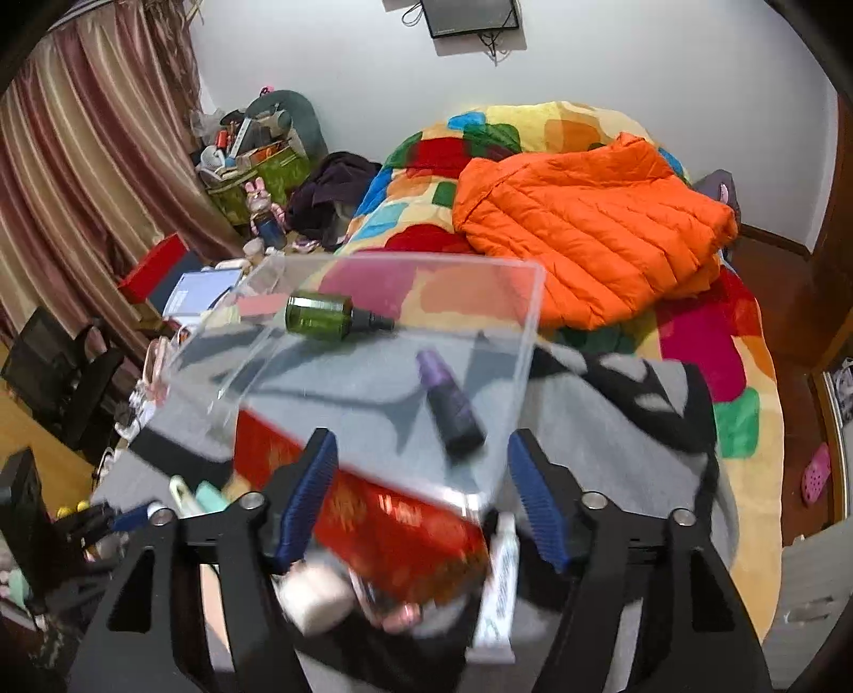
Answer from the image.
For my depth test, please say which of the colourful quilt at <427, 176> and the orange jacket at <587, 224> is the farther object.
the colourful quilt
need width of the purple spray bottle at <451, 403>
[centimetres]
2.7 centimetres
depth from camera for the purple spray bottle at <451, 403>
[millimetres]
219 millimetres
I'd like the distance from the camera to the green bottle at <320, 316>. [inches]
10.9 inches
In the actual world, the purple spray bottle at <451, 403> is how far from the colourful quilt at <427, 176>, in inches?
25.0 inches
